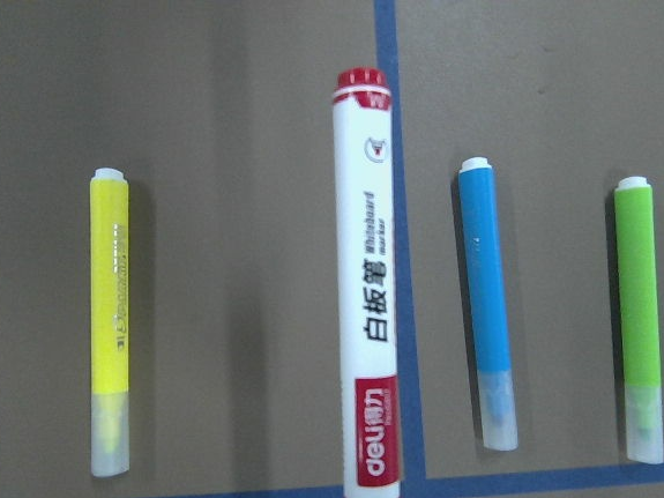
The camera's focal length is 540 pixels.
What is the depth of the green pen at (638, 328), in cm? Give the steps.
Actual size ≈ 14.2 cm
Edge pixels: (632, 177), (645, 462)
Apparent size = √((645 − 632)² + (462 − 177)²) = 285 px
Distance = focal length × actual size ÷ apparent size = 540 × 14.2 ÷ 285 = 26.9 cm
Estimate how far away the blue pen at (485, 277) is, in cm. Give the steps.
Actual size ≈ 14.4 cm
Edge pixels: (474, 158), (502, 449)
Apparent size = √((502 − 474)² + (449 − 158)²) = 292 px
Distance = focal length × actual size ÷ apparent size = 540 × 14.4 ÷ 292 = 26.6 cm
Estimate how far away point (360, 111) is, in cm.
13.9
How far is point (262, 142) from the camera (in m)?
0.265
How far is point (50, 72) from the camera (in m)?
0.259
